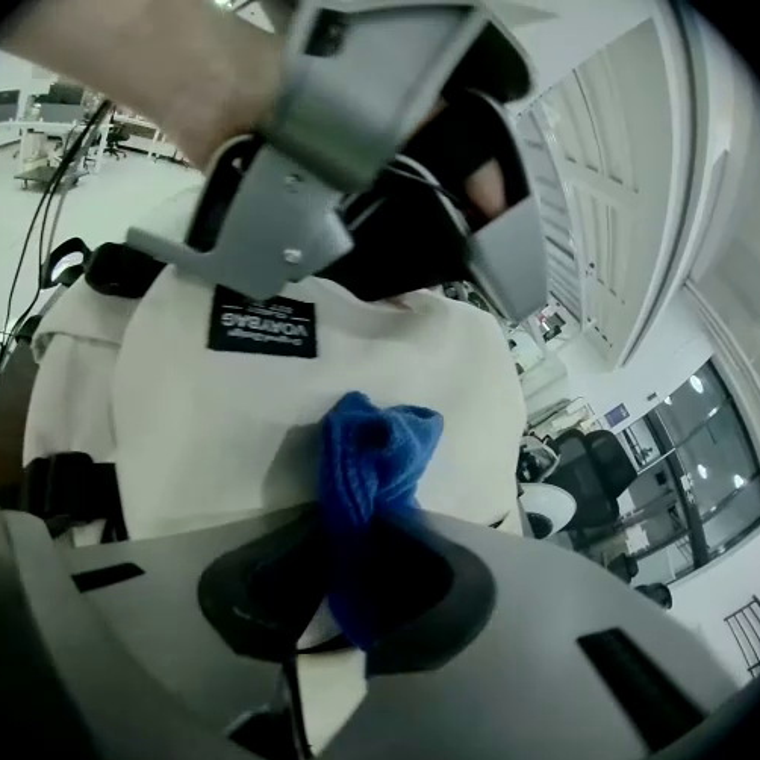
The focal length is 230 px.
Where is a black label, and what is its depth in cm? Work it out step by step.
Pixel: (261, 323)
Edge pixels: (211, 317), (316, 335)
Span in pixels = sqrt((316 - 211)**2 + (335 - 317)**2) = 107 px
Physical span ~ 4.4 cm
Distance = focal length * physical span / span in pixels = 230 * 4.4 / 107 = 9.5 cm
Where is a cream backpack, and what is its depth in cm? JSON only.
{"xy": [317, 395], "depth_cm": 9.2}
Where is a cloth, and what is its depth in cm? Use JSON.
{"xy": [374, 456], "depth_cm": 7.5}
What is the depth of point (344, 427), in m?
0.075
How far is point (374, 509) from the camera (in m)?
0.072
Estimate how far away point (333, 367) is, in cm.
9.8
